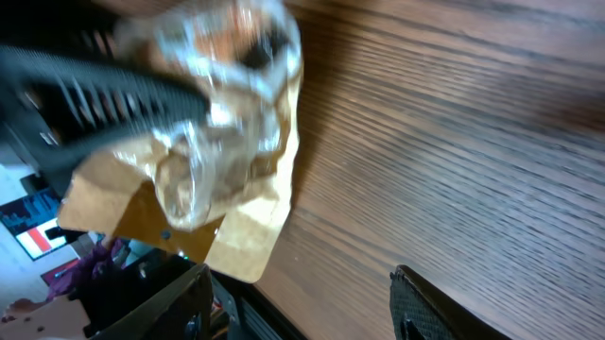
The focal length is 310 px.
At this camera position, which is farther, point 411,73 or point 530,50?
point 411,73

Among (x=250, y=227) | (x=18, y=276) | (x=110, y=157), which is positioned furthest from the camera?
(x=18, y=276)

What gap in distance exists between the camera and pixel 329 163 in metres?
0.184

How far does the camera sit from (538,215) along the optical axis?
11.4 centimetres

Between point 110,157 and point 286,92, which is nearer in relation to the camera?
point 286,92

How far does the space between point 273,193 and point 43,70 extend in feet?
0.426

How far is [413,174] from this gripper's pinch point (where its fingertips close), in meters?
0.081

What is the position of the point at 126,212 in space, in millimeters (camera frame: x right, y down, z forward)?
(-108, 27, 190)

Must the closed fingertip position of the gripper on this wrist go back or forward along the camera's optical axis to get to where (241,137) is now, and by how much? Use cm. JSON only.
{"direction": "forward", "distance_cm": 5.6}

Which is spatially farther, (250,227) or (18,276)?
(18,276)

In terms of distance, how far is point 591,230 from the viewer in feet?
0.342

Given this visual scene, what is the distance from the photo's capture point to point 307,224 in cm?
22.8

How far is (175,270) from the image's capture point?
0.398m

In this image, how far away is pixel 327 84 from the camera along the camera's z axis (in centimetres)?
16.0

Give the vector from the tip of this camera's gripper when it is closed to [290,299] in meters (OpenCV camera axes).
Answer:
(-0.009, 0.099, 0.216)

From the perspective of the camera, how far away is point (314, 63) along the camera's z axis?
16.0cm

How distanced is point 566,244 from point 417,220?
2.29 inches

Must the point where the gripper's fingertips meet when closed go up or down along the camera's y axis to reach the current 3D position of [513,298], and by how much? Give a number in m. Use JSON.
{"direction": "down", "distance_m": 0.023}

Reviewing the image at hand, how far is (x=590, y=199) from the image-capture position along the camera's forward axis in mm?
101

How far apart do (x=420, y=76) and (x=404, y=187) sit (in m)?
0.055

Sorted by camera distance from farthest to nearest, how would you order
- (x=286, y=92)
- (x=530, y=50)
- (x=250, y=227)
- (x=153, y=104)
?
(x=250, y=227) → (x=286, y=92) → (x=153, y=104) → (x=530, y=50)

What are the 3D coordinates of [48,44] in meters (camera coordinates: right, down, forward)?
(-0.086, -0.042, 0.104)

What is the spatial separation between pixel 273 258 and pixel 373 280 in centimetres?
12.3

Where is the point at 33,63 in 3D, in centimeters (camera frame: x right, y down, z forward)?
(-9.2, -3.6, 10.5)

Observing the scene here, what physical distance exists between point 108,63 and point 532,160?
158 mm

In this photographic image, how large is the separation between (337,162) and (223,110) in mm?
74

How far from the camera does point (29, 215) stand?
2406 mm
